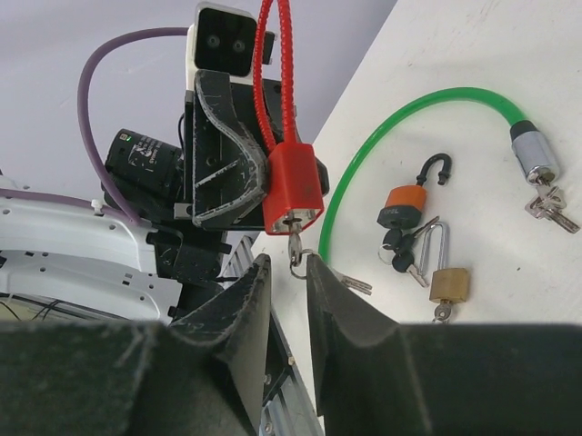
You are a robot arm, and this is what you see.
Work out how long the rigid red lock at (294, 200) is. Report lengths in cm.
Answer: 3.5 centimetres.
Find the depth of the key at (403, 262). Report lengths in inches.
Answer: 13.5 inches.
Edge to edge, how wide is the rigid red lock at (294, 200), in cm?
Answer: 2.2 centimetres.
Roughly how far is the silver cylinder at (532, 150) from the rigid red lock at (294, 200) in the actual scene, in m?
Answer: 0.220 metres.
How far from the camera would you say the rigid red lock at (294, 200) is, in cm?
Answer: 13.8 centimetres.
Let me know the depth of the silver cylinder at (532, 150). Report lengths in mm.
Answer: 260 millimetres.
